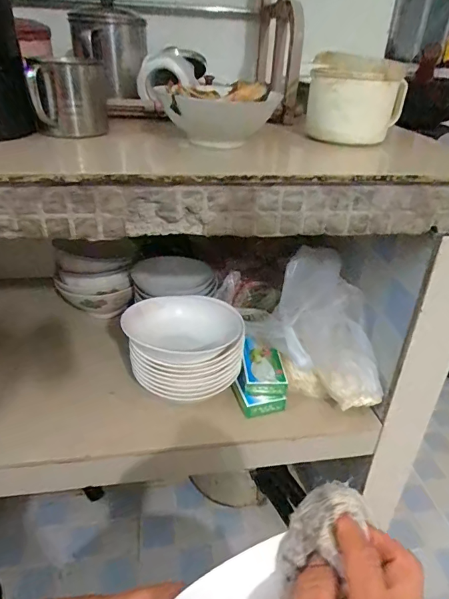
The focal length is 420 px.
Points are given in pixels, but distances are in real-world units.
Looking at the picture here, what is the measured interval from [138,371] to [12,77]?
39.7cm

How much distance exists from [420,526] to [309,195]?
2.649ft

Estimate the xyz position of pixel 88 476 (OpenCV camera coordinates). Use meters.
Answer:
(-0.194, 0.251, 0.590)

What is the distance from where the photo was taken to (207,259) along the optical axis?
0.825 meters

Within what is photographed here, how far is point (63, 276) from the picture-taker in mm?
757

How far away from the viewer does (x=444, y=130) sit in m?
1.185

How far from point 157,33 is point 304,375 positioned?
0.644 meters

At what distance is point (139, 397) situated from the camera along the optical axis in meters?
0.671

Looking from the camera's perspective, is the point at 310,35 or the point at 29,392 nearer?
the point at 29,392

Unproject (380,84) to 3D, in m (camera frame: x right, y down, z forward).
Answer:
(0.188, -0.260, 0.502)

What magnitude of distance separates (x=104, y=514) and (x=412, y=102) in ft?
4.007

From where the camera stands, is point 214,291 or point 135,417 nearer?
point 135,417

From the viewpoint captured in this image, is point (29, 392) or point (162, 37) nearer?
point (29, 392)

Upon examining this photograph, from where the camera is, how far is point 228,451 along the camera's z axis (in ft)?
2.019

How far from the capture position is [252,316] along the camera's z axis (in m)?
0.733

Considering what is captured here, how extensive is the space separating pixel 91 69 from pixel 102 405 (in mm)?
480

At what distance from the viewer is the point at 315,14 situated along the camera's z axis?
2.493ft

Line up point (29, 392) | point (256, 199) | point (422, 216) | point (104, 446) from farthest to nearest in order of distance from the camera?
1. point (29, 392)
2. point (104, 446)
3. point (422, 216)
4. point (256, 199)

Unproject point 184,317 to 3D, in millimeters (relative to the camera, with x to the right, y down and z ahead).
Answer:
(-65, 30, 684)

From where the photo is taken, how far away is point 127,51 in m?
0.686

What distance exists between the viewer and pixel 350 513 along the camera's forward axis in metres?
0.274

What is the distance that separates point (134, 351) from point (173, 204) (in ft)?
0.800

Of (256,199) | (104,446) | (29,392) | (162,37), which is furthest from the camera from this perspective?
(162,37)
